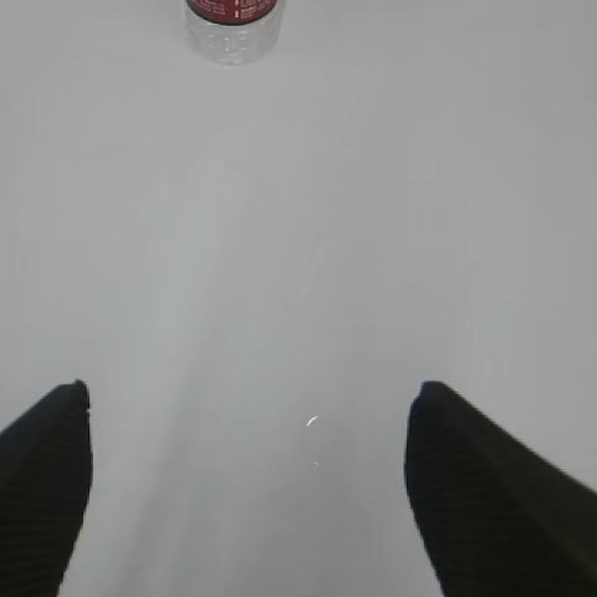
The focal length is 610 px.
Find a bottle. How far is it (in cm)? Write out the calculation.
Pixel: (233, 31)
Opposite edges: (188, 32), (279, 32)
Apparent size = 279 - 188 = 91 px
Physical size ≈ 6.1 cm
Distance = focal length × physical size / apparent size = 610 × 6.1 / 91 = 40.9 cm
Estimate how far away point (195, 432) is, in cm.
31.5
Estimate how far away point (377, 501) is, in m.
0.302
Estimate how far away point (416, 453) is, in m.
0.112
